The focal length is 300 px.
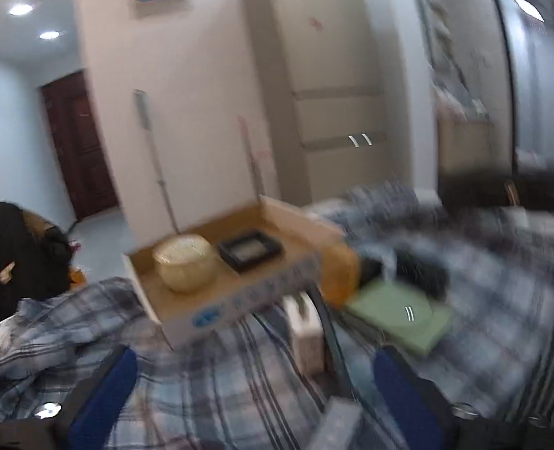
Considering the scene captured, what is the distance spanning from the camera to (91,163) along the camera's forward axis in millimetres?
3600

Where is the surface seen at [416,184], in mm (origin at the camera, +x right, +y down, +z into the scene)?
(892, -279, 1782)

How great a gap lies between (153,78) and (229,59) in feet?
1.461

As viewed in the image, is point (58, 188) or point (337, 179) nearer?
point (337, 179)

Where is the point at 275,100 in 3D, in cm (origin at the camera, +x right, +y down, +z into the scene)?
(-0.2, -67.0, 152.2)

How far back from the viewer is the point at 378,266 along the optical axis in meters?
0.314

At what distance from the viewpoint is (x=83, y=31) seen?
1.179m

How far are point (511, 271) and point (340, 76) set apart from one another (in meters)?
1.278

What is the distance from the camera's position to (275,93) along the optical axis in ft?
4.844

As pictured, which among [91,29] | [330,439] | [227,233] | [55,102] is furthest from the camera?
[55,102]

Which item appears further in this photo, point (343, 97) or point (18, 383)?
point (343, 97)

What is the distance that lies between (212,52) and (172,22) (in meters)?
0.311

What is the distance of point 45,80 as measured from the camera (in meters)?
2.952

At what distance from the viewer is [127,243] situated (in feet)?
8.496

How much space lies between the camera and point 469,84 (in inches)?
81.44

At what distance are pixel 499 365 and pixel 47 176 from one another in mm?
4266

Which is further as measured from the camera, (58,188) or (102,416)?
(58,188)

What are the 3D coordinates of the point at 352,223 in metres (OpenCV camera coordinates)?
(0.115, -0.004, 0.446)

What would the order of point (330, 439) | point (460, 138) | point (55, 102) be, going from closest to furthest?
point (330, 439) < point (460, 138) < point (55, 102)

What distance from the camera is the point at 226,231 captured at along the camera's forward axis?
47.0cm

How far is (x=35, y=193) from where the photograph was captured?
258.2 cm

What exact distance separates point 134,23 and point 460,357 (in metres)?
1.919

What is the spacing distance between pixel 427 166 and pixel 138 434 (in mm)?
2026
